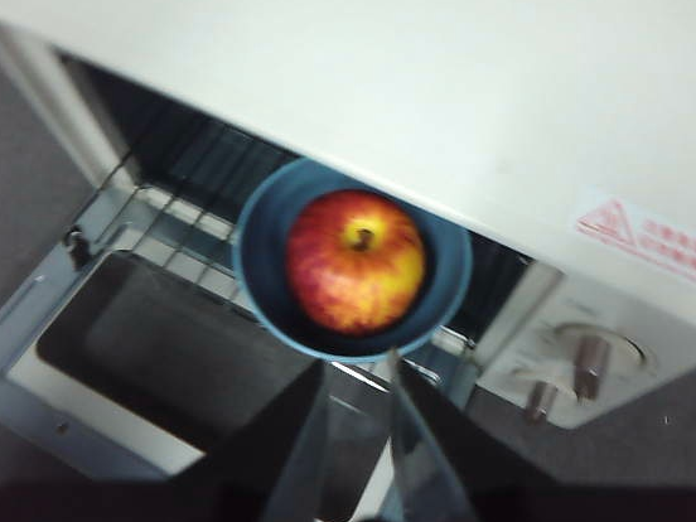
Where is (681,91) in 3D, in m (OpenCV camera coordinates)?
(0.141, -0.072, 0.238)

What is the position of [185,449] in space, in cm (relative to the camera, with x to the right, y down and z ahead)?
(-10.4, 12.2, 37.0)

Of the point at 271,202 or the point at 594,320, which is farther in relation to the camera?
the point at 271,202

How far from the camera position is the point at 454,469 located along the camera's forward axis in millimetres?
82

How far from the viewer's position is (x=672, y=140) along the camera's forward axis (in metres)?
0.227

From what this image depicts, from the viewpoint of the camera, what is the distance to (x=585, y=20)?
0.253 meters

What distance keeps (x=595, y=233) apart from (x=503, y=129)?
5.6cm

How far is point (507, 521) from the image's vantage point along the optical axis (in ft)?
0.198

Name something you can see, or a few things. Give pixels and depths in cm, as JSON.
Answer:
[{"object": "apple", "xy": [354, 259], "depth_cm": 27.4}]

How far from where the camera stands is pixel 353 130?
230 millimetres

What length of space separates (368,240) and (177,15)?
0.431 feet

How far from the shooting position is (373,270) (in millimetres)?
271

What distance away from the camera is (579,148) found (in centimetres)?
22.5

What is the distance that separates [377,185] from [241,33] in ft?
0.305

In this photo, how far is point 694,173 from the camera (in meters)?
0.220

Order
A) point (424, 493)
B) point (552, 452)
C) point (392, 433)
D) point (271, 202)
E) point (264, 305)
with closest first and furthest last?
point (424, 493) < point (392, 433) < point (264, 305) < point (271, 202) < point (552, 452)

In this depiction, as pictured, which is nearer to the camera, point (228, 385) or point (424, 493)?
point (424, 493)

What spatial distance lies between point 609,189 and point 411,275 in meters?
0.097
